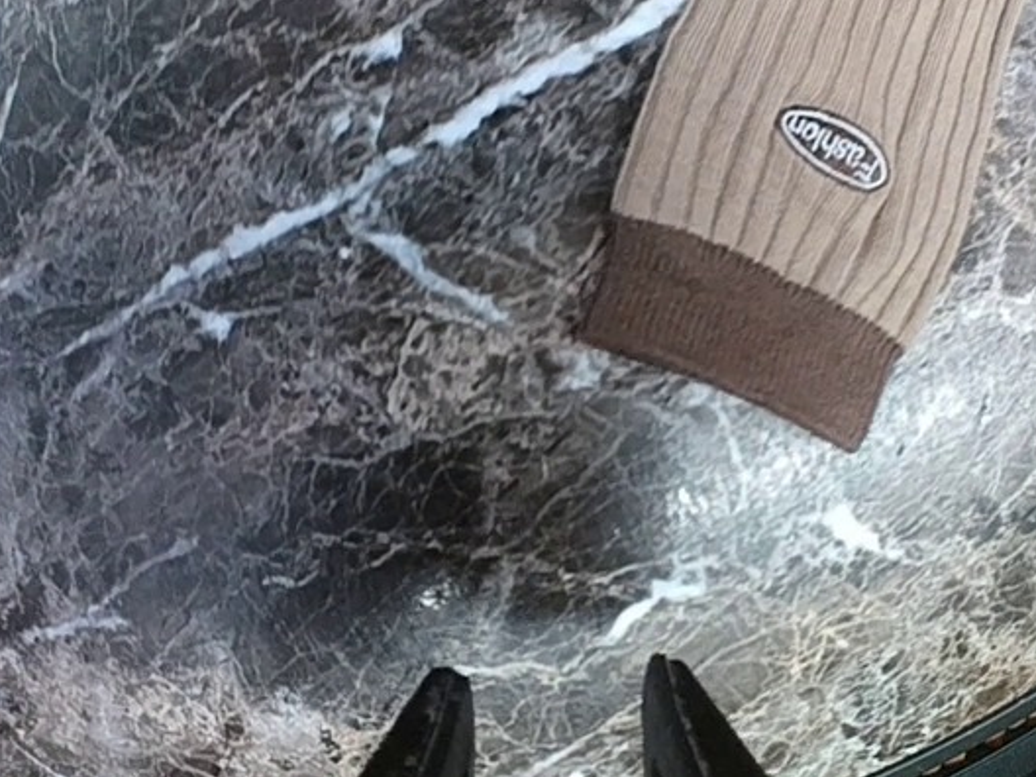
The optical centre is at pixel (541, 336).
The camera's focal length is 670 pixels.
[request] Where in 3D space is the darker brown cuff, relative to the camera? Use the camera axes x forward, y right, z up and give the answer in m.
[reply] [0.139, 0.043, 0.002]
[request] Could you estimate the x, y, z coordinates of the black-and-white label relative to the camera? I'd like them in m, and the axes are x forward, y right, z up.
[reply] [0.136, 0.066, 0.042]
